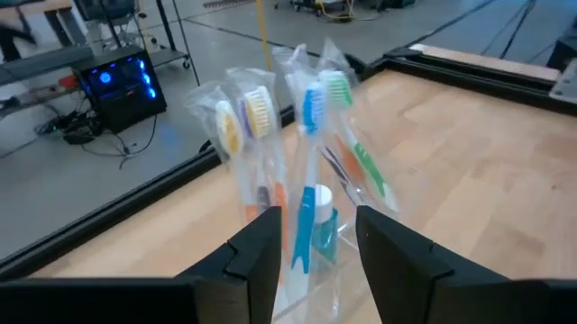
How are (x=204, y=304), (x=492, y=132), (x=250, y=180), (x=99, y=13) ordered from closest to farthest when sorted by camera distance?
(x=204, y=304) < (x=250, y=180) < (x=492, y=132) < (x=99, y=13)

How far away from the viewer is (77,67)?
1887mm

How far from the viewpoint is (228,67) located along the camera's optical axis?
9.611 feet

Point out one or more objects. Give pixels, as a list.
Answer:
- small blue bottle [317,225]

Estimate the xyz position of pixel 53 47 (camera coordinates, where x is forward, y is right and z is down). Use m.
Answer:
(2.116, -1.737, -0.864)

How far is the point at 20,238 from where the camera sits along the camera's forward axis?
1408 mm

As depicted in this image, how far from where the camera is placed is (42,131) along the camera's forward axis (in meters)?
2.16

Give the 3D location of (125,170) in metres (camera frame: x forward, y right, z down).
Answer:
(1.763, -1.002, 0.034)

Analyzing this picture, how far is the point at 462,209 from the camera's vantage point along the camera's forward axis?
1.042 feet

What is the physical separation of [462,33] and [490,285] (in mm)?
3912

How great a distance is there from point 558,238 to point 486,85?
1.032 feet

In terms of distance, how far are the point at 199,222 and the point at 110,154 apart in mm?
1927

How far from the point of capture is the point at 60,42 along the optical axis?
216.3 cm

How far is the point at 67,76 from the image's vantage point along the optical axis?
6.876 ft

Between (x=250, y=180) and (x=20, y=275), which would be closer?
(x=250, y=180)

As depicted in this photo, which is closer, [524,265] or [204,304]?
[204,304]

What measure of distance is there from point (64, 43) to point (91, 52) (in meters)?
0.35

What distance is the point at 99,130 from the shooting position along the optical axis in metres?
2.14
